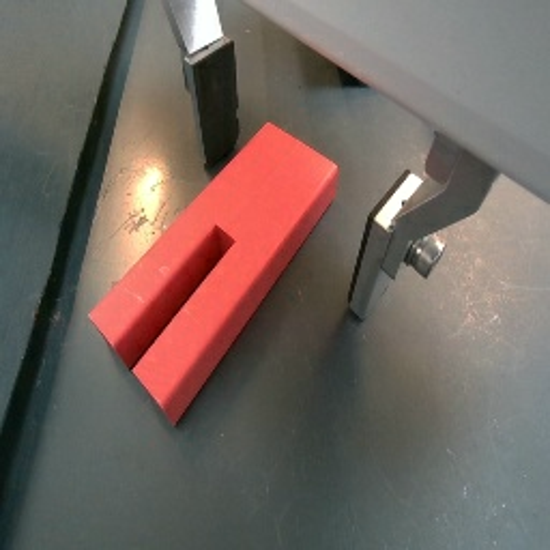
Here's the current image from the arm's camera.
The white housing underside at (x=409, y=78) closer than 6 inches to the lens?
Yep

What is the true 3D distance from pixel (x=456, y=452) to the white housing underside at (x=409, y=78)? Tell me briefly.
My estimate is 3.5 inches.

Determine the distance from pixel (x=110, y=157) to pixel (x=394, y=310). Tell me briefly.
My estimate is 5.9 inches.

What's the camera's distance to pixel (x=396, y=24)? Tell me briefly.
I'd estimate 2.4 inches.

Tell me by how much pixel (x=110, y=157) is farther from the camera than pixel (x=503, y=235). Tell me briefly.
That's about 1.2 inches.

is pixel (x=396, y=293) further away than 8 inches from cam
Nope

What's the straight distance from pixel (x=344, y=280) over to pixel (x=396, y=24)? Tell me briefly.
About 3.3 inches, straight-line.

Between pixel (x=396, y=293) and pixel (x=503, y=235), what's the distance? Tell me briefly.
2.2 inches

